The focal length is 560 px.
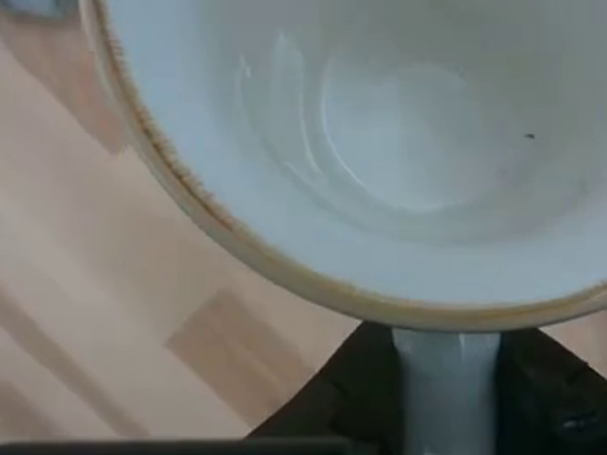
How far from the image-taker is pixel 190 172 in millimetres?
74

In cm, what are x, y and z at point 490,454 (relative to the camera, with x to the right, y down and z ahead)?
(2.9, 3.5, 8.3)

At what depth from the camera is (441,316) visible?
6.9cm

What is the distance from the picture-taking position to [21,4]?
24.5cm

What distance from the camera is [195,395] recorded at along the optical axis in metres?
0.265

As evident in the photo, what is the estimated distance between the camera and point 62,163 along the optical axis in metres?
0.260

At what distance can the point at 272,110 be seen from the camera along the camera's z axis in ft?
0.338

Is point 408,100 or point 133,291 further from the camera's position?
point 133,291

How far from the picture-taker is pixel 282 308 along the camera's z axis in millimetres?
264

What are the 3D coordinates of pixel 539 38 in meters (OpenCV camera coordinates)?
(0.045, -0.036, 0.102)

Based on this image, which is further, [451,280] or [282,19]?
[282,19]

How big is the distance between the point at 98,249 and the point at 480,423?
0.216 metres

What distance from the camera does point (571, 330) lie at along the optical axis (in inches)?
10.42

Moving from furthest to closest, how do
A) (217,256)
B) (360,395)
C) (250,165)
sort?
(217,256) → (250,165) → (360,395)

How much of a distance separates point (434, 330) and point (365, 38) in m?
0.065

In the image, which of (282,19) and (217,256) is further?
(217,256)

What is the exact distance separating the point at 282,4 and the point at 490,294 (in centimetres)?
6.5

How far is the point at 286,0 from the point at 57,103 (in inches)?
7.45

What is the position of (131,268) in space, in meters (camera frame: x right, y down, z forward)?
(-0.076, 0.019, 0.263)

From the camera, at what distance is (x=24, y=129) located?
260 millimetres

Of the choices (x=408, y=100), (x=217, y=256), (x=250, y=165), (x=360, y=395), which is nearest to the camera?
(x=360, y=395)

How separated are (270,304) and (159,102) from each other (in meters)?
0.194
